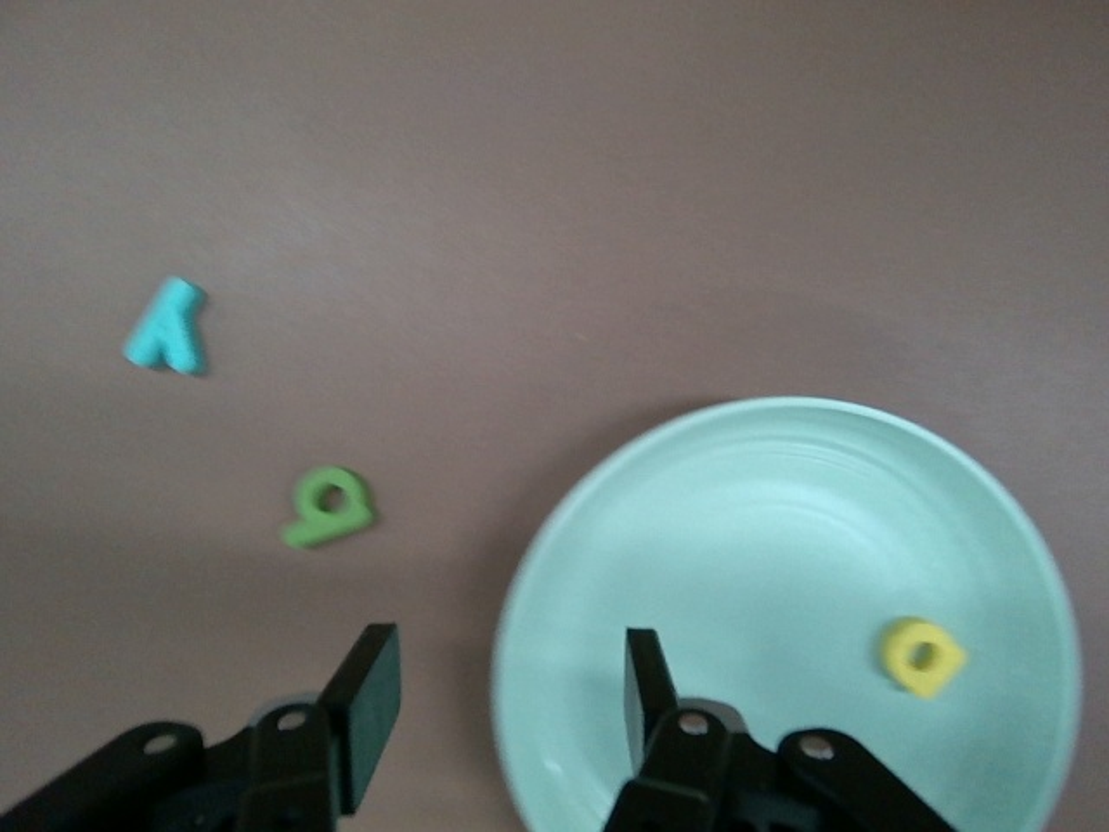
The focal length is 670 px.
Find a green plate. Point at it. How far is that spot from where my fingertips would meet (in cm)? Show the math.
Where the fingertips would meet: at (514, 663), depth ≈ 16.4 cm
Green plate: at (765, 529), depth ≈ 24.6 cm
Forward = object depth - fingertip depth = 24.6 - 16.4 = 8.2 cm
Right of the fingertips ≈ 8.6 cm
Down from the fingertips ≈ -1.9 cm
Total distance = sqrt(forward^2 + right^2 + down^2) = sqrt(8.2^2 + 8.6^2 + (-1.9)^2) = 12.0 cm
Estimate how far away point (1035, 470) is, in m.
0.254
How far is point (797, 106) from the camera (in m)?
0.251
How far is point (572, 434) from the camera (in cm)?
25.1
